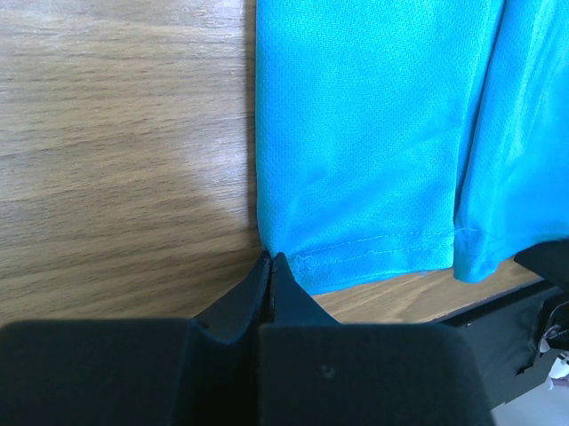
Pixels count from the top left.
Query: Distance to the point at (512, 97) exceeds distance to the point at (306, 38) by how much (centimeters)? A rough figure will do. Number only.
Result: 5
Query: Give me the direct distance from the point at (27, 343) to the point at (237, 301). Measure in centimeters. A rough figure will do. Number only.
Result: 6
Query: For this image, determine the depth of the point at (27, 343). Measure in centimeters. A rough figure will do. Number only.
Result: 3
